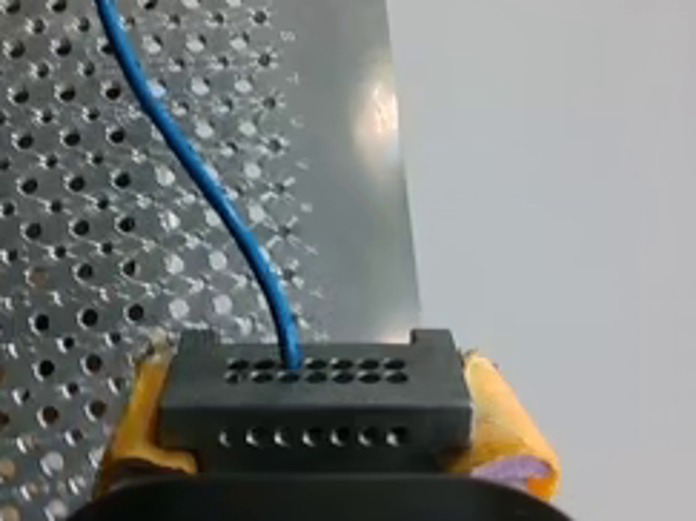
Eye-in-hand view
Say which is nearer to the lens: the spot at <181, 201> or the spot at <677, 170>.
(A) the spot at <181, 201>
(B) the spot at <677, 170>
A
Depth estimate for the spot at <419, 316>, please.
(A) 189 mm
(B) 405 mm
B
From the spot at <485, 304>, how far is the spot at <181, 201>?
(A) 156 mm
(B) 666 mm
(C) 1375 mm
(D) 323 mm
A
